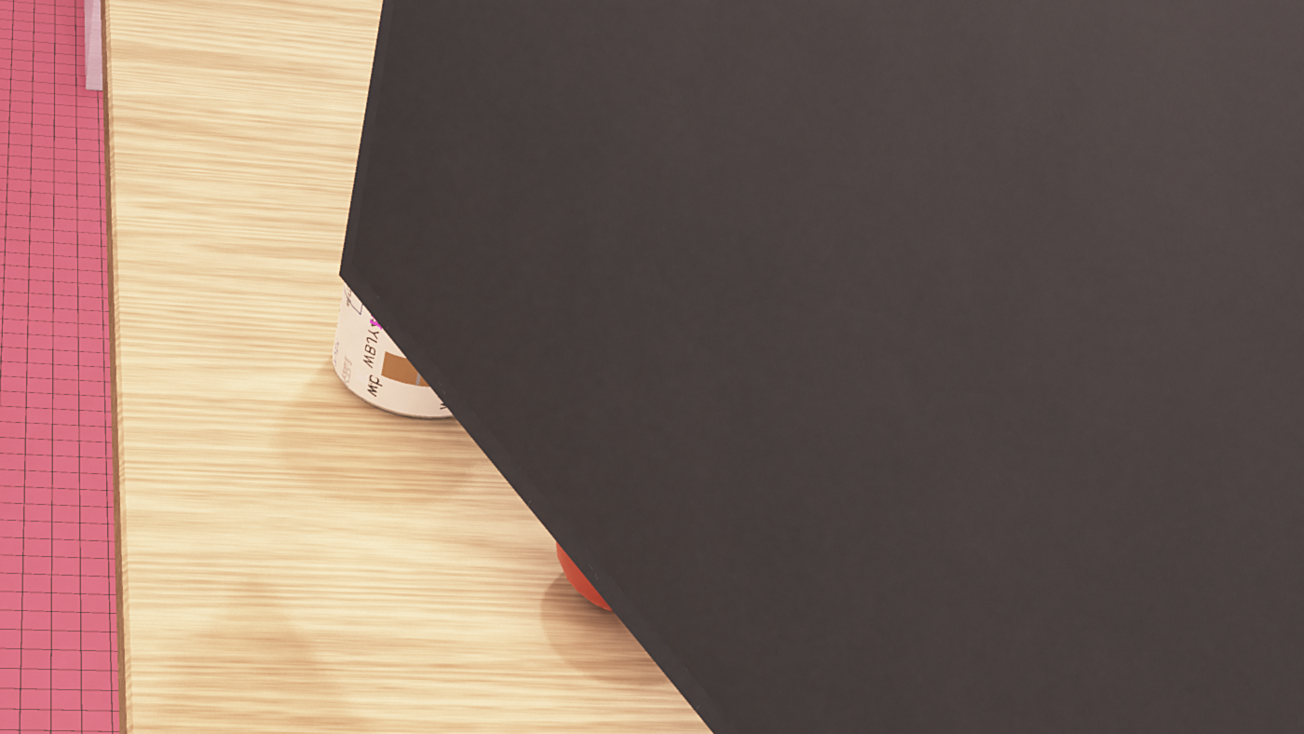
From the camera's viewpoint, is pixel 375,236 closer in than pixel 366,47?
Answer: yes
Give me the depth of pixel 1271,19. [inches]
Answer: Roughly 21.3 inches from the viewpoint.
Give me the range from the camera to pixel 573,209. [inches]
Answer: It's about 31.4 inches away.
